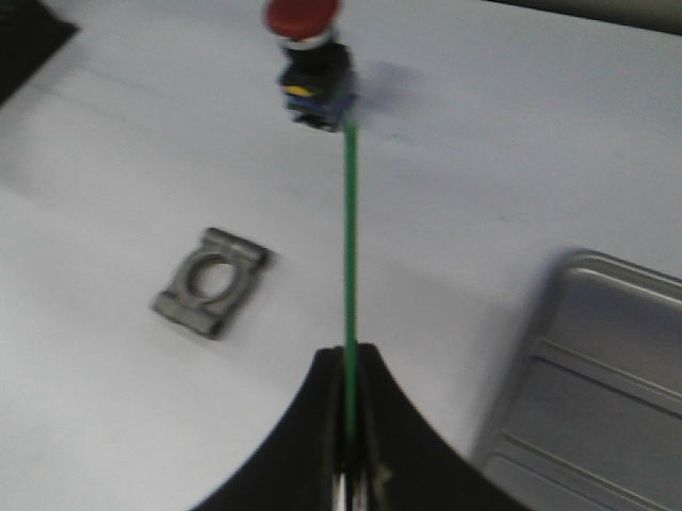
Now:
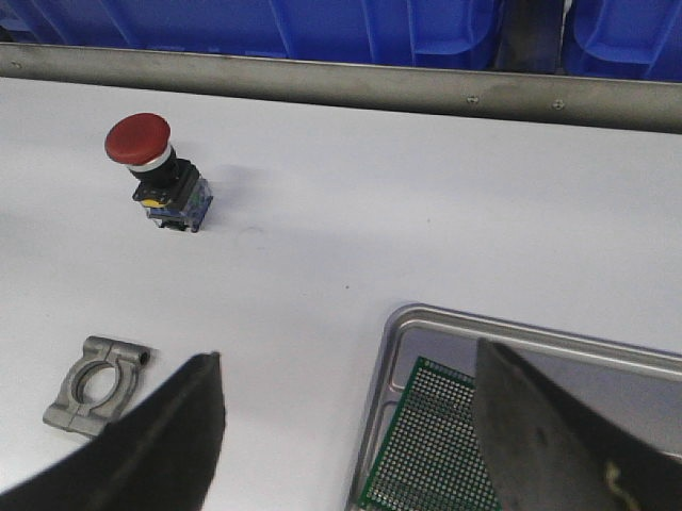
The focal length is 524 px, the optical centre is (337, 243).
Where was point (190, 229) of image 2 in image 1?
[327, 128]
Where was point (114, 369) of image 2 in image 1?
[230, 266]
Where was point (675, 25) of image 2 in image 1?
out of view
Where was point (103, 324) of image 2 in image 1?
[224, 216]
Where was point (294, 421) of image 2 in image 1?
[422, 356]
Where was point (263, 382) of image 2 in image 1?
[391, 307]
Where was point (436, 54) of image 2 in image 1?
out of view
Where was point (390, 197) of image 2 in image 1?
[568, 121]
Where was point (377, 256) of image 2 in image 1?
[543, 188]
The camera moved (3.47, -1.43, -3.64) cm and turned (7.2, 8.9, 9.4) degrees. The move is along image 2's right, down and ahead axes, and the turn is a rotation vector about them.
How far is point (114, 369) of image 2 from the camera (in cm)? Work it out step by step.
Match in image 1: (230, 266)
Lens distortion: small
Corrected for the turn = (230, 266) rotated by (-7.2, -8.9, -9.4) degrees = (151, 360)
Disparity in x = 151 - 114 = 37 px
Pixels from centre = 151 - 337 = -186 px
Depth = (focal length * move right - pixels from centre * move ahead) / disparity = (524 * 3.47 - (-186) * (-3.64)) / 37 = (1818.28 - 677.04) / 37 = 1141.24 / 37 = 30.8 cm
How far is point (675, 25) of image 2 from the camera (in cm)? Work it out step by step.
Match in image 1: out of view, so can't triangulate
Depth: about 29.7 cm
